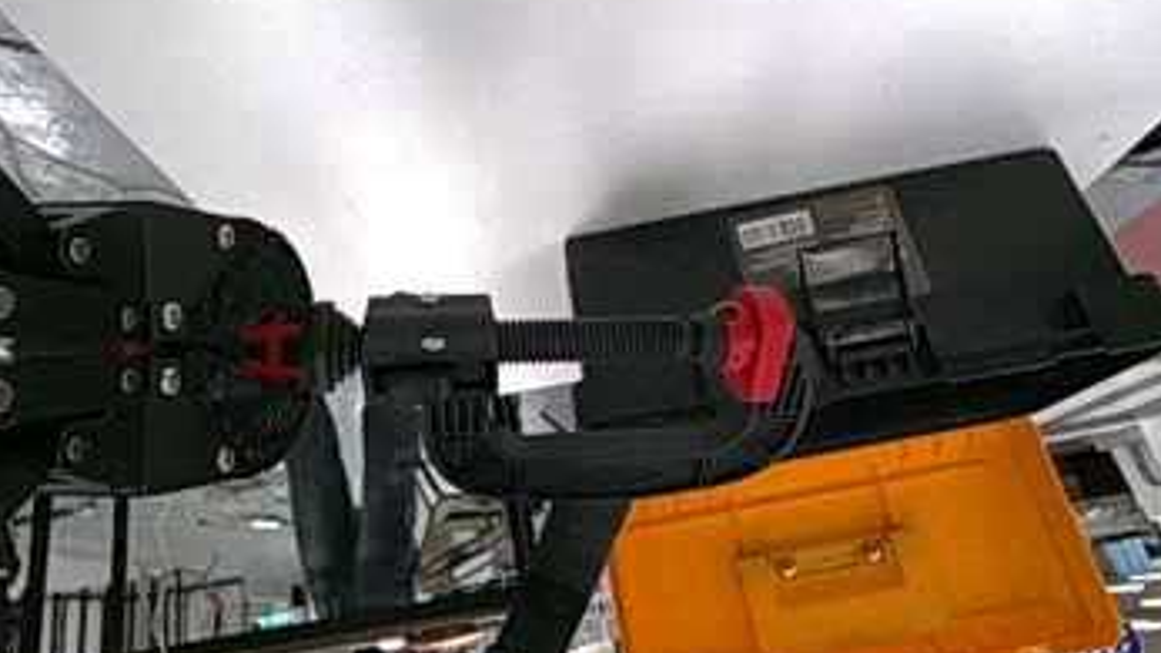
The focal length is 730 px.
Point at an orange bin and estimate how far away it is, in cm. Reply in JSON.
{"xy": [888, 560], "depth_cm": 57.7}
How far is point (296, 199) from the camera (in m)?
0.40
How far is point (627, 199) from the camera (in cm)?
45.3
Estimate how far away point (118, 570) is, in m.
1.98
